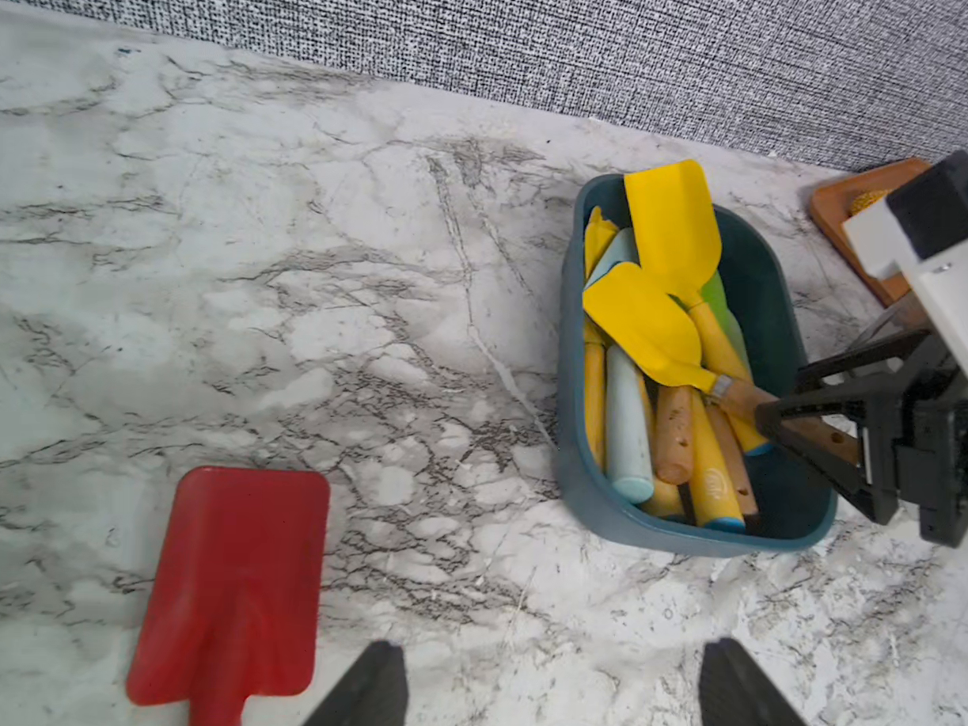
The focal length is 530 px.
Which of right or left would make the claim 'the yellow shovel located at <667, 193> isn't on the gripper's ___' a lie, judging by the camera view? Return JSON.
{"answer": "right"}
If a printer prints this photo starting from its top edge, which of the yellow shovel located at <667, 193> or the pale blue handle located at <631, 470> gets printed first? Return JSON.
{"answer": "the yellow shovel"}
